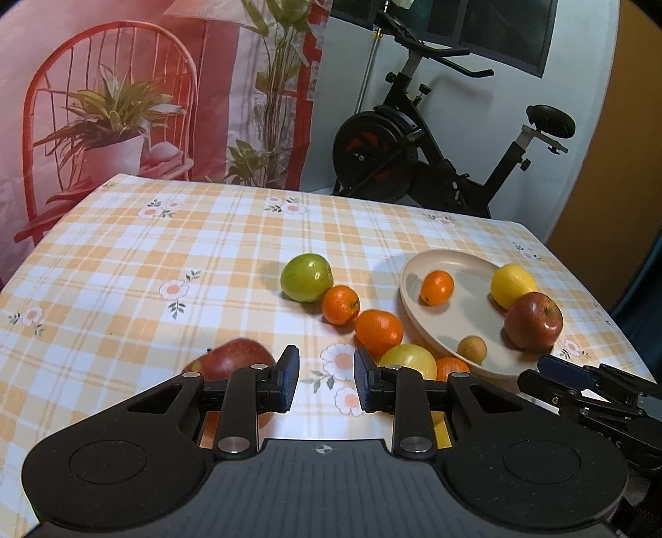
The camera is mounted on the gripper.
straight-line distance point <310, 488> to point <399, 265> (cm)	34.6
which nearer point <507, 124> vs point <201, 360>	point <201, 360>
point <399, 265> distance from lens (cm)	37.4
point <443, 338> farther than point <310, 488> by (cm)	23.3
